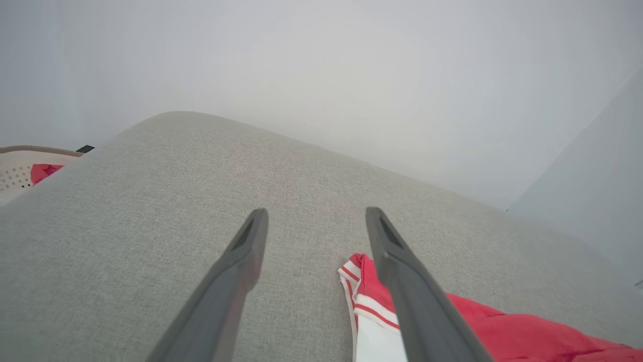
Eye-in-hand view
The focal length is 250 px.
Query: Figure out whether point [505, 193] or point [302, 41] is nearer the camera.
Result: point [302, 41]
Query: What distance is there between point [302, 41] and point [425, 119]? (Unit: cm) Number only.
Result: 36.7
Query: what is distance of point [114, 263] to the camera
(Unit: cm) Number only.
Result: 21.5
Query: Let me check the distance from point [505, 193] to point [114, 263]. (Unit: cm) Number only.
Result: 92.9
Query: Along the camera's viewing axis, how much farther is point [360, 81] than point [136, 153]? (Unit: cm) Number only.
Result: 26.2
Query: Between point [529, 96] and point [136, 153], how far is it? (Unit: cm) Number only.
Result: 82.8
Query: How far does the camera sit from point [425, 119]? (Unit: cm) Number only.
Result: 64.8
Query: Give me the range from the camera to point [529, 96]. (Unit: cm) Number only.
Result: 58.9
